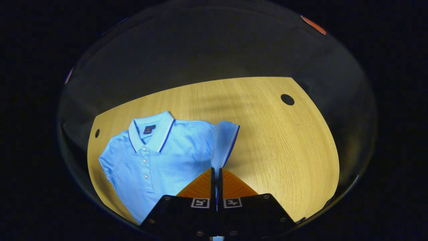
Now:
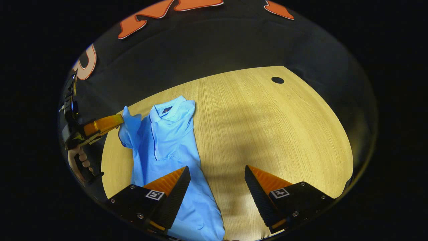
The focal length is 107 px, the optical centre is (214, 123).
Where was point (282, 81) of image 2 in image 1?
[292, 101]
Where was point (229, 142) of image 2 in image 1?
hidden
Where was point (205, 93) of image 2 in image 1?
[198, 110]
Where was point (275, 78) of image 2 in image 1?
[285, 96]
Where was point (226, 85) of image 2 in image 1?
[226, 100]
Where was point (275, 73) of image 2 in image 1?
[284, 88]
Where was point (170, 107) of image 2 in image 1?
[154, 125]
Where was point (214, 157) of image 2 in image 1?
hidden
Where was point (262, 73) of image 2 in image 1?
[269, 85]
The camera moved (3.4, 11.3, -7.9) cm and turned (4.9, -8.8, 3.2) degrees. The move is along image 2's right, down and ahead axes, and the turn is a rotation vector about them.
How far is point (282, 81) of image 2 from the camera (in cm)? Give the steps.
In image 1: (292, 101)
Lens distortion: too large to triangulate
Depth ≈ 33.4 cm
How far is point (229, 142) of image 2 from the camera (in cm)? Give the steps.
In image 1: hidden, so can't triangulate
Depth ≈ 24.7 cm
